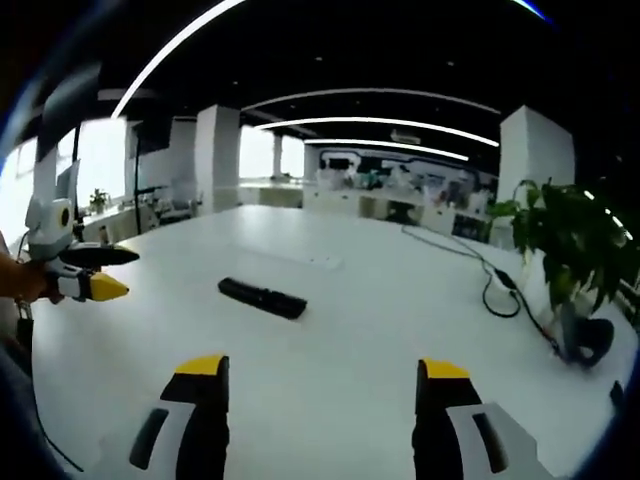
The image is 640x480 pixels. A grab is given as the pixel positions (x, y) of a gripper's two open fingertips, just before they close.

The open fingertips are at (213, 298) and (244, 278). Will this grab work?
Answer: No

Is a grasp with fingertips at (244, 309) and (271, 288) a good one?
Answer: Yes

